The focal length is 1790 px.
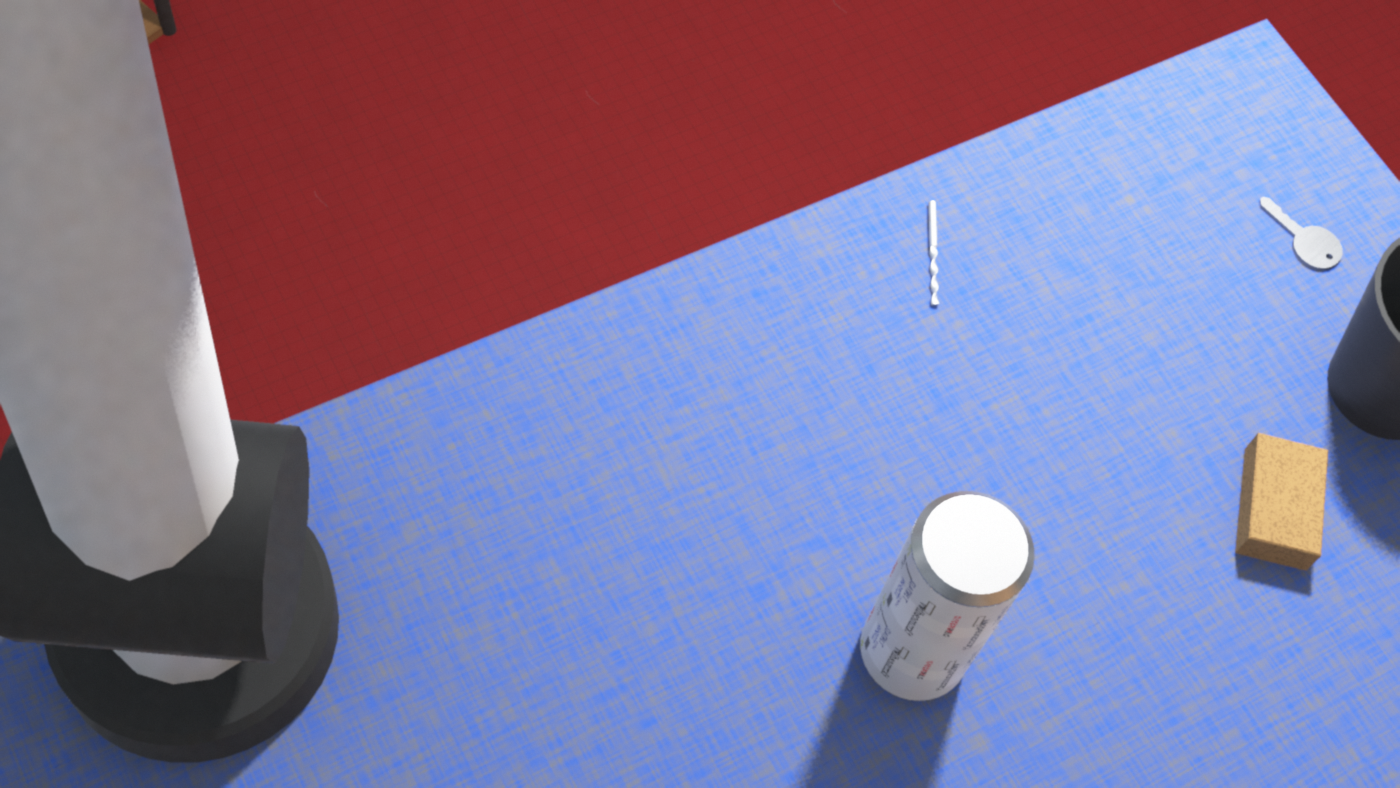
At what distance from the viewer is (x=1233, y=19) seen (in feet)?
6.692

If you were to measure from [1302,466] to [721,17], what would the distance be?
46.47 inches

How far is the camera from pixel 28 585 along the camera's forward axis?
0.697 metres

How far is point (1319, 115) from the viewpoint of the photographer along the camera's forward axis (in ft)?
3.458

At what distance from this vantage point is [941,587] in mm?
748

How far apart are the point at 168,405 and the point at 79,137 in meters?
0.140

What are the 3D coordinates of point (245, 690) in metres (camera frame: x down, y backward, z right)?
(0.132, -0.799, -0.202)

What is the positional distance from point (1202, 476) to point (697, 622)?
279mm

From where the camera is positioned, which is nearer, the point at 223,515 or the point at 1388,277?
the point at 223,515

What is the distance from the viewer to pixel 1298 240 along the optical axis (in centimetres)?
100.7

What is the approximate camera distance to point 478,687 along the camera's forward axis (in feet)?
2.773

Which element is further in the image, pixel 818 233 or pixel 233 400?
pixel 233 400

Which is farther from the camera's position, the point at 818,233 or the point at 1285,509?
the point at 818,233

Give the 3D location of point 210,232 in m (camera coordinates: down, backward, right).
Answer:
(-0.161, -1.784, -0.487)

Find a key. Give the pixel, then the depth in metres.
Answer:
(1307, 240), 1.008 metres

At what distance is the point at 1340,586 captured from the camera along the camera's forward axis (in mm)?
912

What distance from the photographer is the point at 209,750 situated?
2.628 feet

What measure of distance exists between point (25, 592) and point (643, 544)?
11.86 inches
